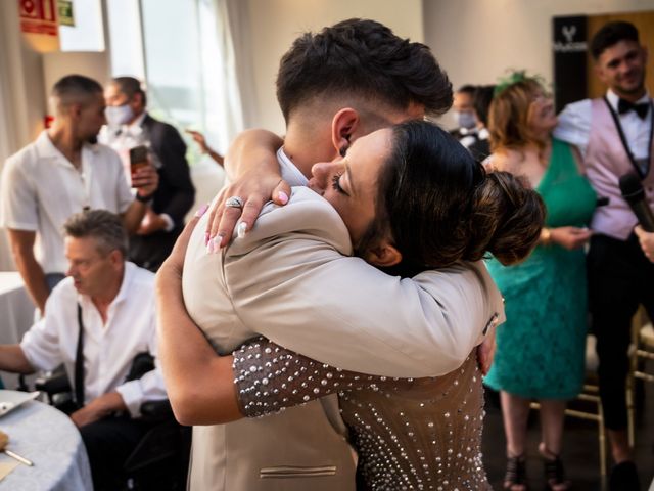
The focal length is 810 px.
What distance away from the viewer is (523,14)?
7.33m

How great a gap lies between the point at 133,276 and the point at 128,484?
0.71 metres

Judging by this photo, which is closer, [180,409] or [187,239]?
[180,409]

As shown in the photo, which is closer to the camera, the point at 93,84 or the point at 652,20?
the point at 93,84

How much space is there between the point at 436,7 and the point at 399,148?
7.07 m

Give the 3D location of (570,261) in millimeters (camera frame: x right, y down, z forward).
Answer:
(962, 62, 3197)

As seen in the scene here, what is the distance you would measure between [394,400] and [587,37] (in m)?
6.51

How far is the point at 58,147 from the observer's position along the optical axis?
3.81 metres

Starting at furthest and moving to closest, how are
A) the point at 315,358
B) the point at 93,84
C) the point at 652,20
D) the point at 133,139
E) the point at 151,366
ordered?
the point at 652,20
the point at 133,139
the point at 93,84
the point at 151,366
the point at 315,358

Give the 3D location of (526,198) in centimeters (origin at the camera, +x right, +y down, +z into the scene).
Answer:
(26, -6, 106)

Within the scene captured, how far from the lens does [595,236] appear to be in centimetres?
321

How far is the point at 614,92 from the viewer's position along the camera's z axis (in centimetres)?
319

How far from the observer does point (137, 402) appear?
8.48ft

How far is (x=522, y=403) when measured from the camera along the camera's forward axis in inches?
133

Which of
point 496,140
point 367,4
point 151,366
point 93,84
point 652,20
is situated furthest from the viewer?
point 367,4

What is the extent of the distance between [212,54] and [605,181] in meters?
5.95

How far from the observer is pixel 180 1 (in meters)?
7.78

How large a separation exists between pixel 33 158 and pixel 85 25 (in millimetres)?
2473

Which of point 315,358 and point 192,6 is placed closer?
point 315,358

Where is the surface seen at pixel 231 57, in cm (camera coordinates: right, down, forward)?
(-98, -193, 835)

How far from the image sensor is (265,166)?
1.17 m

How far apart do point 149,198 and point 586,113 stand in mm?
2115

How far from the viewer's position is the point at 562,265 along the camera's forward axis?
10.4 ft
